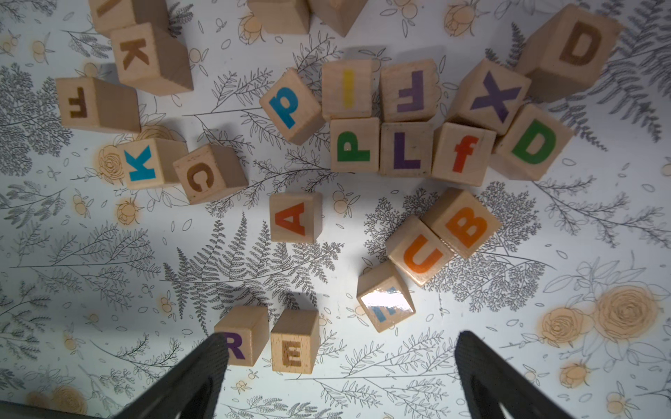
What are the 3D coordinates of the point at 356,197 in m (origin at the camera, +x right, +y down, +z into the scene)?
(0.013, -0.009, 0.176)

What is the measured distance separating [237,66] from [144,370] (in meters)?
0.269

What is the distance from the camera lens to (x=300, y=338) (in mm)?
166

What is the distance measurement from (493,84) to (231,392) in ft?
0.982

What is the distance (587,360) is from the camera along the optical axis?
0.174 metres

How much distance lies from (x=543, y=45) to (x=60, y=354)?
17.83 inches

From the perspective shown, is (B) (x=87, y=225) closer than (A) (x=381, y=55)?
No

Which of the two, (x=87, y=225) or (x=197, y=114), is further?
(x=87, y=225)

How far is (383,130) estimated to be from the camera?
13.8 cm

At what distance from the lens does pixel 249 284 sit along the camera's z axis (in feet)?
0.645

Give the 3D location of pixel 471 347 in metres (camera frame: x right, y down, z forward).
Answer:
(0.050, 0.048, 0.088)

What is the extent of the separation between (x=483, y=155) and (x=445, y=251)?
56 millimetres

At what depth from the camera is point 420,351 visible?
188 mm

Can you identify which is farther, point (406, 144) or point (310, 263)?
point (310, 263)

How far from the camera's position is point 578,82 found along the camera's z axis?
0.407 feet

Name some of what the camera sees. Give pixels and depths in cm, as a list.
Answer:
- block (295, 217): 15.3 cm

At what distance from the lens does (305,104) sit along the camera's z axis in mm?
141

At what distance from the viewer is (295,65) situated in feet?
0.547
